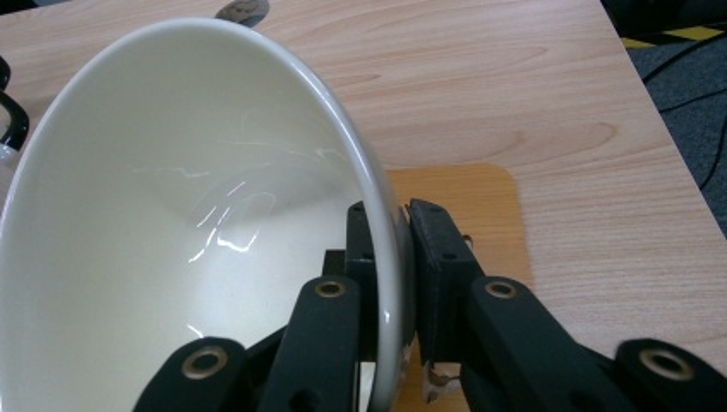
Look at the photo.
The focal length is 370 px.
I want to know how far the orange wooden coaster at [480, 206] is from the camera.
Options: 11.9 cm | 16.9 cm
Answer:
16.9 cm
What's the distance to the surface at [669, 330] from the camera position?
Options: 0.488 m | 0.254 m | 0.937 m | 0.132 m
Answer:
0.132 m
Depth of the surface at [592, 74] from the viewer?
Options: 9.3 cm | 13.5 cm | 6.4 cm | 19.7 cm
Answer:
19.7 cm
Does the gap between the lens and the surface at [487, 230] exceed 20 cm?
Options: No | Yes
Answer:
No
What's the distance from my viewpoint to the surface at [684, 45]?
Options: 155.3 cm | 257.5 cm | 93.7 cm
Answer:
93.7 cm
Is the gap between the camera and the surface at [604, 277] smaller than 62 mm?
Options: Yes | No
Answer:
No
